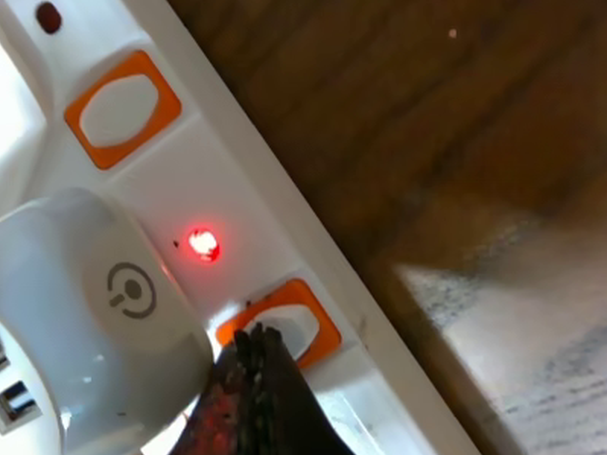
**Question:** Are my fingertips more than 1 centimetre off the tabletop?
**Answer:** Yes

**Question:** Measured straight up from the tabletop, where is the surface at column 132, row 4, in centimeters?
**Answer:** Roughly 1.8 centimetres

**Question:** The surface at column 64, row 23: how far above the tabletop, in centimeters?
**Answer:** Roughly 2.5 centimetres

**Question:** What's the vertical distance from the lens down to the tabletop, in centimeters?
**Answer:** Roughly 10.4 centimetres

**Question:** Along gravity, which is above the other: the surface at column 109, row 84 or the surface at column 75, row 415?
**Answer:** The surface at column 75, row 415

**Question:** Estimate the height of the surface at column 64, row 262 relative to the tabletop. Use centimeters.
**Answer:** Roughly 5.4 centimetres

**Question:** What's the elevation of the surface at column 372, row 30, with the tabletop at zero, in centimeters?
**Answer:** Roughly 0.0 centimetres

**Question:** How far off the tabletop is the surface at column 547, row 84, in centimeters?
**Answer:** Roughly 0.0 centimetres

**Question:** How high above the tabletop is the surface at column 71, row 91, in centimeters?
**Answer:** Roughly 2.7 centimetres

